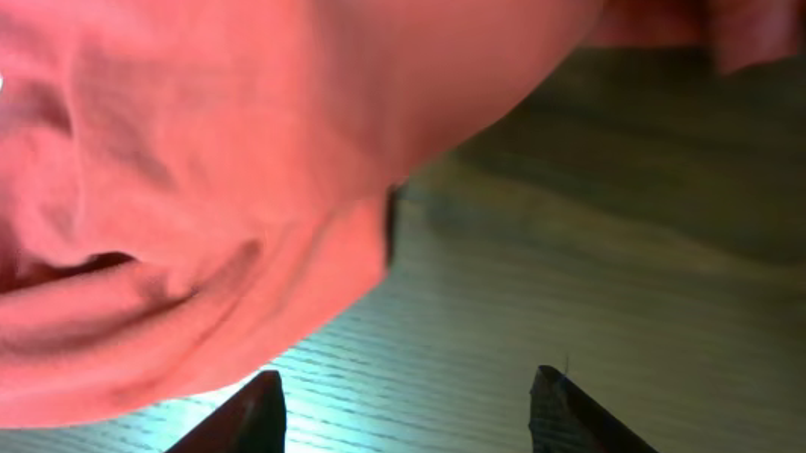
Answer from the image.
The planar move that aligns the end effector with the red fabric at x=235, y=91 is 2.1 inches left and 1.8 inches up.
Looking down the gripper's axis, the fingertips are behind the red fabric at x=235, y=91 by 3.4 inches.
